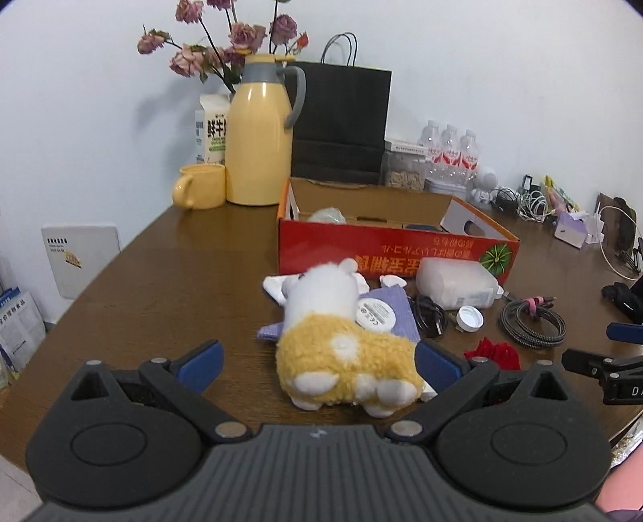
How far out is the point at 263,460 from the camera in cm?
5.0

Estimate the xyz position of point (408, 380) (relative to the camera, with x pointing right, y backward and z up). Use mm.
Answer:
(54, -170, -68)

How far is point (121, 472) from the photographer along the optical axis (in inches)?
1.50

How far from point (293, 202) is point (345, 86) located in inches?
13.60

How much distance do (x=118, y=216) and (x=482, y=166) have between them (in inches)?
45.88

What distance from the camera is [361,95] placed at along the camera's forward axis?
2.017 feet

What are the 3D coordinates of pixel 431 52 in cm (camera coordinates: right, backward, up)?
(31.4, -64.2, 61.0)

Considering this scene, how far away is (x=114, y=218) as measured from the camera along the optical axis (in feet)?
2.700

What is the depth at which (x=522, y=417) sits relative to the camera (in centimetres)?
5.4

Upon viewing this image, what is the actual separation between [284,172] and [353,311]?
1.442ft

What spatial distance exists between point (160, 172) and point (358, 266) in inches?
28.61

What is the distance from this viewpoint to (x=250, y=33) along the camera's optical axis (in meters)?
0.448

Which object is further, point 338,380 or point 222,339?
point 222,339

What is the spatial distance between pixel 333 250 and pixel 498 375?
263 mm

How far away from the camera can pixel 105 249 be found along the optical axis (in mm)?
865

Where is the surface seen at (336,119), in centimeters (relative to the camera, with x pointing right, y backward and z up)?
(4.1, -64.5, 35.0)

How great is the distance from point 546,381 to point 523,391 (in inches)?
0.62

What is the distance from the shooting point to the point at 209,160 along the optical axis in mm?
602

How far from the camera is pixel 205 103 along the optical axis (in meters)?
0.553

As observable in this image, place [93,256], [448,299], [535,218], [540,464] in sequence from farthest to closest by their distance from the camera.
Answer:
[93,256] > [535,218] > [448,299] > [540,464]

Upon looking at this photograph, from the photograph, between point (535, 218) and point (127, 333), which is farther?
point (535, 218)

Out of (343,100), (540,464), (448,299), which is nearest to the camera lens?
(540,464)

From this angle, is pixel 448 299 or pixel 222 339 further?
pixel 448 299
